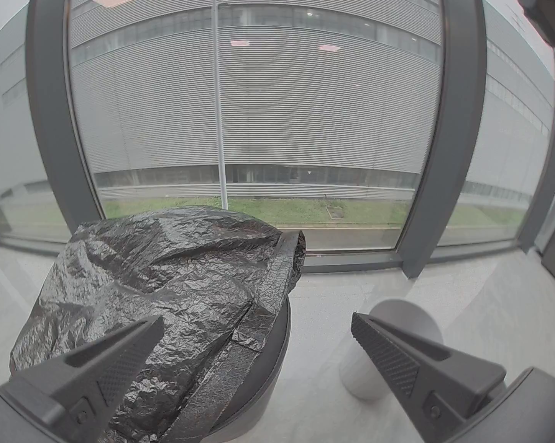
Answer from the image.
In this image, which is closer: the spot at pixel (289, 196) or the spot at pixel (404, 312)? Tell me briefly.
Answer: Going with the spot at pixel (404, 312).
From this vantage point, how far off is the spot at pixel (367, 101)? Answer in a sentence.
Answer: I'd estimate 0.597 m.
Estimate how far from the lens the spot at pixel (267, 36) is. Answer in a sentence.
Answer: I'd estimate 0.474 m.
Give me the depth of the spot at pixel (151, 107). Tell me briefly.
Answer: About 0.536 m from the camera.
Estimate the true distance between the spot at pixel (111, 118) and the spot at pixel (367, 101). Tell me briefly.
Answer: Somewhere around 0.915 m.
Would you say the spot at pixel (99, 106) sits under 0.2 m away from the camera?
Answer: no
I want to know how far the spot at pixel (111, 118) is from the camera. Tell me briefly.
Answer: Roughly 0.522 m.
